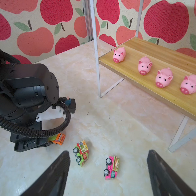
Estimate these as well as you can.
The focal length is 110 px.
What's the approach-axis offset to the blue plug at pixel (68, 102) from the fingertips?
Roughly 0.194 m ahead of the tips.
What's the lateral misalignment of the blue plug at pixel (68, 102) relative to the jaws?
Approximately 0.105 m to the left.
